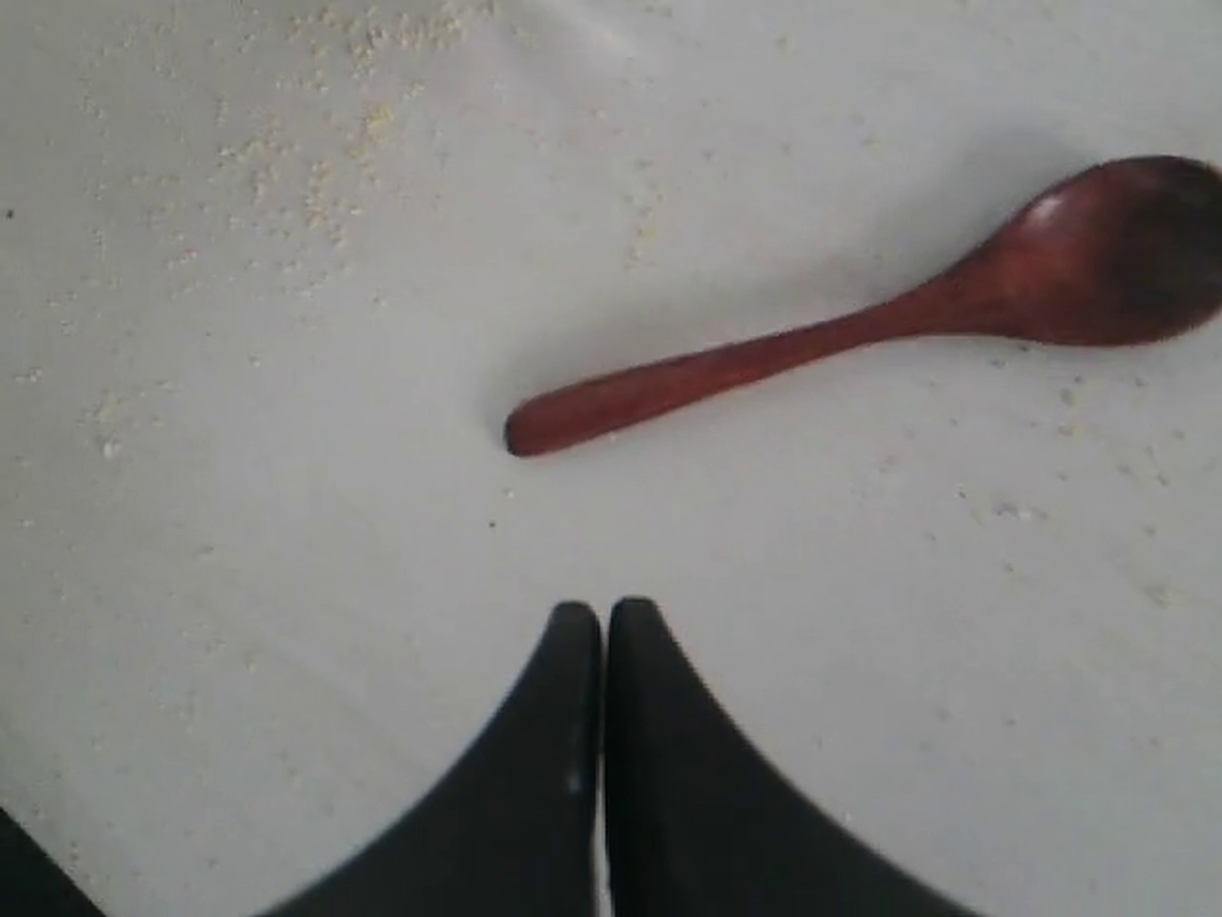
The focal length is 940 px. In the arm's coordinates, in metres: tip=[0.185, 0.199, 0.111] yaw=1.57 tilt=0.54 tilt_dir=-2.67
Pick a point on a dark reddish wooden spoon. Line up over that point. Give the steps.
Dark reddish wooden spoon: pixel (1110, 262)
Spot straight below the gripper: (719, 605)
Gap right in the picture ≈ 0.088 m
Gap up in the picture ≈ 0.080 m
Picture right, in the arm's axes = (cos(yaw), sin(yaw)) = (cos(1.57), sin(1.57)) = (0.001, 1.000)
Picture up, in the arm's axes = (-sin(yaw), cos(yaw)) = (-1.000, 0.001)
Move = gap right · picture right + gap up · picture up = 0.088 · (0.001, 1.000) + 0.080 · (-1.000, 0.001) = (-0.080, 0.088) m
Goal = tip + move = (0.185, 0.199) + (-0.080, 0.088) = (0.105, 0.287) m
Length of the move = √((-0.080)² + 0.088²) = 0.119 m
Lined up before moving (within 0.02 m)? 0.119 ≥ 0.02, so no
